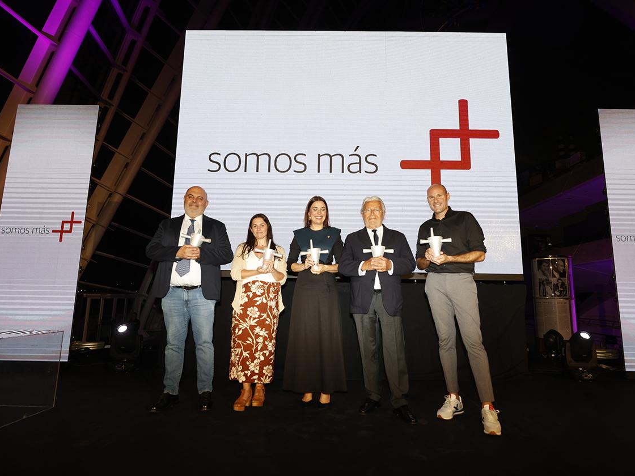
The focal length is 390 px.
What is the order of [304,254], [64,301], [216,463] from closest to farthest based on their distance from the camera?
[216,463]
[304,254]
[64,301]

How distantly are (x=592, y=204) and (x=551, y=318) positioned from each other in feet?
19.6

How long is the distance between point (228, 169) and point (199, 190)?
88cm

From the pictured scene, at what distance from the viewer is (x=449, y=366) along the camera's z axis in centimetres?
258

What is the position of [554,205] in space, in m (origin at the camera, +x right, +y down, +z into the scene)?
(7.14, -0.97, 11.76)

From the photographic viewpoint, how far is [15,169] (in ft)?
12.7

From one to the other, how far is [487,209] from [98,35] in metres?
6.28

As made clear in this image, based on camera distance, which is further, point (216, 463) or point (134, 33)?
point (134, 33)

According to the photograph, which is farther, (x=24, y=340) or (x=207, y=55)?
(x=207, y=55)

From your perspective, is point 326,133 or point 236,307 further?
point 326,133

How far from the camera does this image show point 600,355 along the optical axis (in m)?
4.14

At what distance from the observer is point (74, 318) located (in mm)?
3762

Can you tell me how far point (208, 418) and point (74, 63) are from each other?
5.98 metres

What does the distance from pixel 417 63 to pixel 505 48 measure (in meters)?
0.94

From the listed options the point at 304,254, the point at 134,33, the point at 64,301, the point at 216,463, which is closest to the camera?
the point at 216,463

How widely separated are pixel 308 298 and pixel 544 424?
5.63ft

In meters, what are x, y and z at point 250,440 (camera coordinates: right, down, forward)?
(-0.36, 1.10, 2.08)

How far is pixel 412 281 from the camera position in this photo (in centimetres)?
380

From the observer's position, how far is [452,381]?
2.59 metres

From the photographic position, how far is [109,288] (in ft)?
25.7

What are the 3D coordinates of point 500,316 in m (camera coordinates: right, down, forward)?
(1.80, 0.77, 3.82)

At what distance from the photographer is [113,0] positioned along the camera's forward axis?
19.5 ft

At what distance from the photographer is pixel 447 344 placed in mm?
2577
